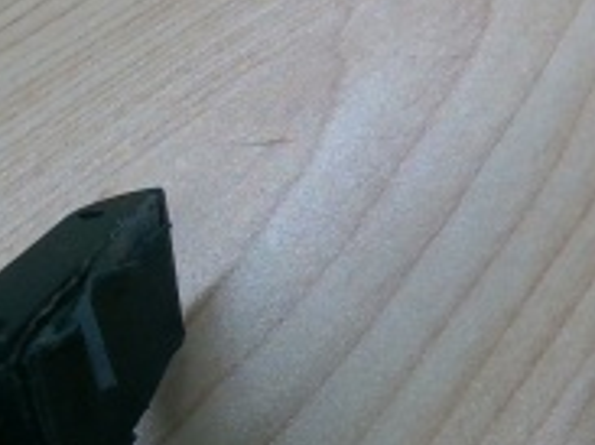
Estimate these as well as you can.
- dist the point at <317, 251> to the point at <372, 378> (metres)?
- 0.021 m
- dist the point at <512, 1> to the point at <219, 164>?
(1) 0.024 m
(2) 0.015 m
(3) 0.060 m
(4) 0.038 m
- (3)
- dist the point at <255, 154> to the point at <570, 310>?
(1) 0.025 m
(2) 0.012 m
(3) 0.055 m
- (3)
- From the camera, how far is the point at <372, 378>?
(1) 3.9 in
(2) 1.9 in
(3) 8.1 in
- (1)
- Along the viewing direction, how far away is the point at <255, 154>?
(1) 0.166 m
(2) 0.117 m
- (2)
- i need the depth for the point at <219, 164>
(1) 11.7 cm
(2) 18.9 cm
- (1)
